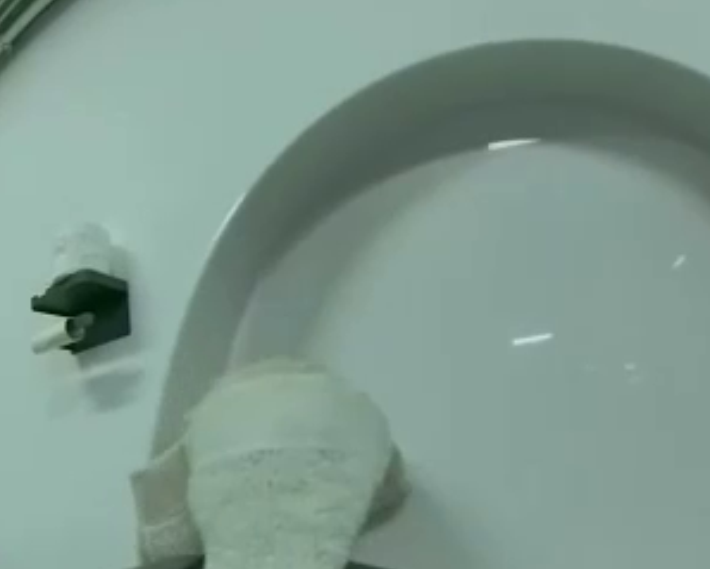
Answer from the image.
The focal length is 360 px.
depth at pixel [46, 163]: 73.8 cm.
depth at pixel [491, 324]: 14.8 cm.
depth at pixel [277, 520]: 6.9 cm.
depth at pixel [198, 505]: 7.4 cm.
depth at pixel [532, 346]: 14.2 cm.
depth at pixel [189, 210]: 56.3 cm.
